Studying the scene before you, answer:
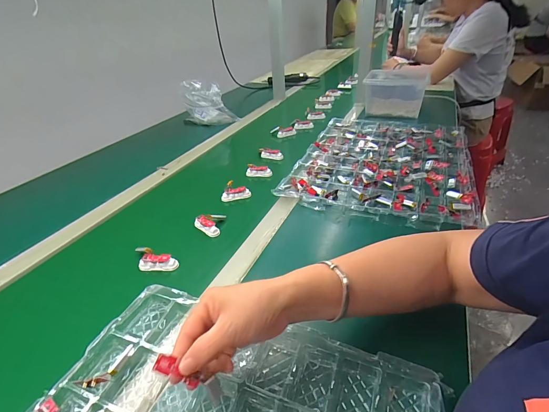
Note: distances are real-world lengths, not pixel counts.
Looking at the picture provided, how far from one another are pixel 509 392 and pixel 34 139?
4.438 feet

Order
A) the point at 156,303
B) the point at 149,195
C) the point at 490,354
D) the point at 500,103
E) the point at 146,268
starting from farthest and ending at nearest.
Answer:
the point at 500,103, the point at 490,354, the point at 149,195, the point at 146,268, the point at 156,303

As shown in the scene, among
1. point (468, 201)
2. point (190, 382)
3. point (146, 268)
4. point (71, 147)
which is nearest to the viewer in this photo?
point (190, 382)

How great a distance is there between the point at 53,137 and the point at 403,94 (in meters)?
1.24

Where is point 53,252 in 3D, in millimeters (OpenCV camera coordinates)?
(-387, 81, 545)

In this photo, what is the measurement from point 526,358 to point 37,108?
1294mm

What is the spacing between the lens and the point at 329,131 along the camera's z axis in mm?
906

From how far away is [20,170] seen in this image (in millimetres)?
1108

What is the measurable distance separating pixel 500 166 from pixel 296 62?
5.447 feet

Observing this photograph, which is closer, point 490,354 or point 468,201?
point 468,201

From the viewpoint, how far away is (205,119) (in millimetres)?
1035

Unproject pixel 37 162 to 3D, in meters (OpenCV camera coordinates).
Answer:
(-0.857, -0.156, 1.125)

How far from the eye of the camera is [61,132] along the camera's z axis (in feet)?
3.58

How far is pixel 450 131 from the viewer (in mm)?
858

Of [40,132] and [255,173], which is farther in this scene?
[40,132]

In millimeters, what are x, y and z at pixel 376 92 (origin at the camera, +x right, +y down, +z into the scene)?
(353, -391, 1057)

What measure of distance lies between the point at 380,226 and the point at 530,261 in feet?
1.00

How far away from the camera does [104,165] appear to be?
785mm

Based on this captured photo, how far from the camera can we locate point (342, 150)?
80.0cm

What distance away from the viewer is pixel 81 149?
1172 mm

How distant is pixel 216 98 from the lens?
96.2 cm

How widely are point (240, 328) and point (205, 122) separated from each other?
881 mm

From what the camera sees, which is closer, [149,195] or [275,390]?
[275,390]
